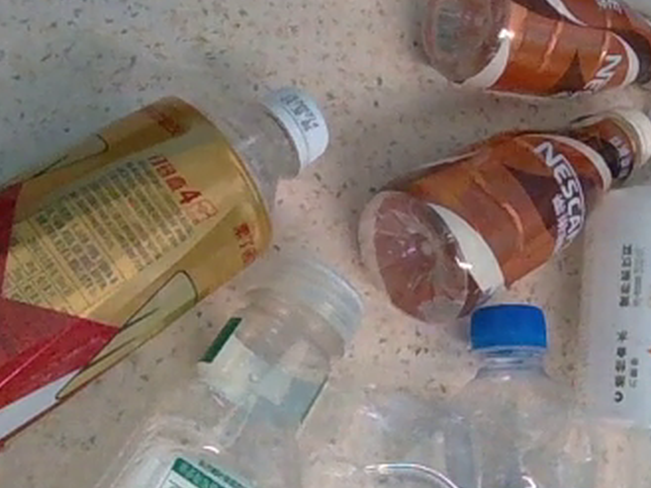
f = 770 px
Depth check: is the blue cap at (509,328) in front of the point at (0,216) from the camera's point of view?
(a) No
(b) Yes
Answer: a
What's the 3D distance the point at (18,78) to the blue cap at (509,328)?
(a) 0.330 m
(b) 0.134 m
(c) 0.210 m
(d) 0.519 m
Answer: c
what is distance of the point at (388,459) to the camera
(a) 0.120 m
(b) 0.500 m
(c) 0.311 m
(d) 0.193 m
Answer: c
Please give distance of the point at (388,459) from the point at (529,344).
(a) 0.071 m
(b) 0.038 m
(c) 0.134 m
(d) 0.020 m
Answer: a
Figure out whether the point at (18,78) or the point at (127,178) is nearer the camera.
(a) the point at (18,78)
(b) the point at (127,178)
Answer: b
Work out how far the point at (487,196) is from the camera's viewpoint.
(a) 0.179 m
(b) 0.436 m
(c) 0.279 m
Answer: c
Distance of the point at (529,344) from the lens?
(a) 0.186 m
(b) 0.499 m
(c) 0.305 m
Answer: c
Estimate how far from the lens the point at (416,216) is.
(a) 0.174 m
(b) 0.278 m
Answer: b
